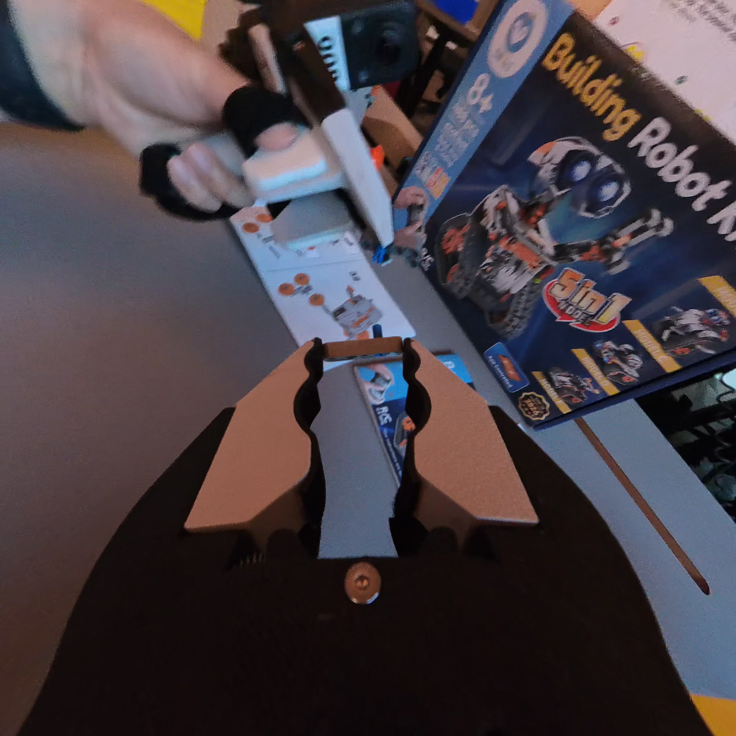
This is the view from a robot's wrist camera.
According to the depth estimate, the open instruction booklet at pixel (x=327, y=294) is 29 cm from the camera.
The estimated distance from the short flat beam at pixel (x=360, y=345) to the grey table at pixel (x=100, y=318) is 17 cm.
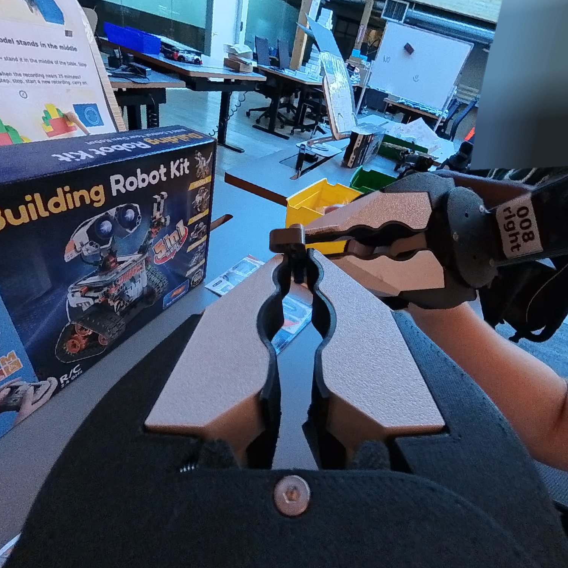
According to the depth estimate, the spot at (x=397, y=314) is 9 cm from the camera.
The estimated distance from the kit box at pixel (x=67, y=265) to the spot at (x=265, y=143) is 411 cm.
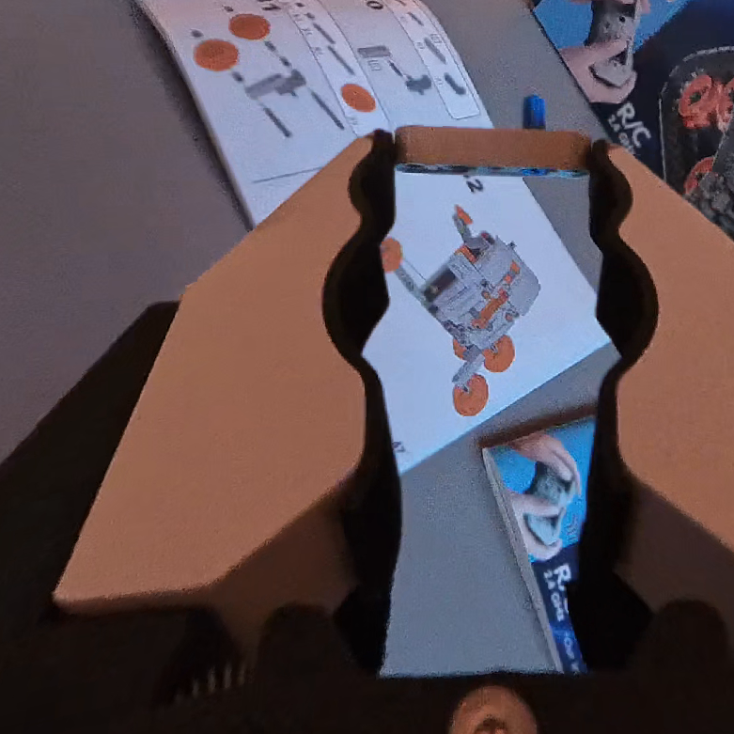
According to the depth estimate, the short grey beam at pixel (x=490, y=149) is 14 cm from the camera.
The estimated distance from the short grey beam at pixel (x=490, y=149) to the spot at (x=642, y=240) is 5 cm.
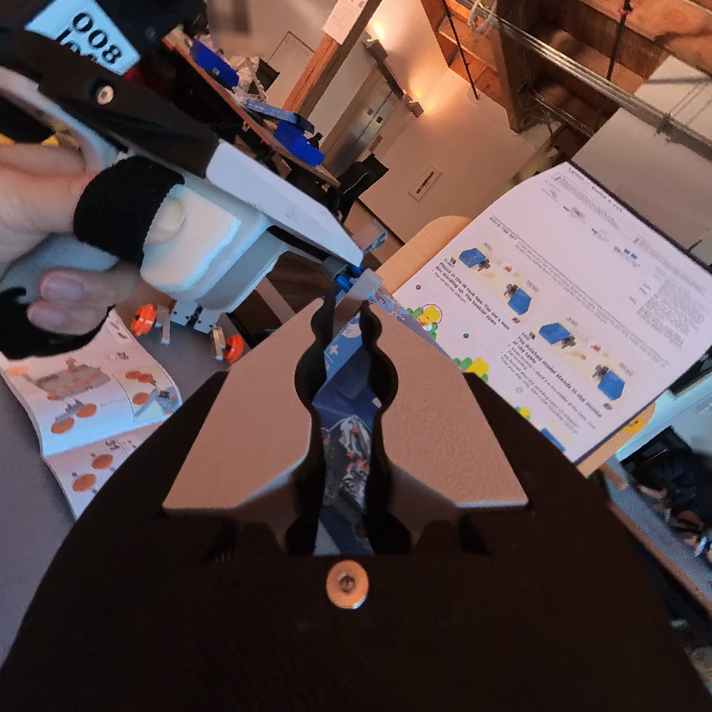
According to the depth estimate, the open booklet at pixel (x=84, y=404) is 32 cm from the camera.
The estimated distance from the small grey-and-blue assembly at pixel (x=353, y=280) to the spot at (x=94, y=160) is 11 cm.
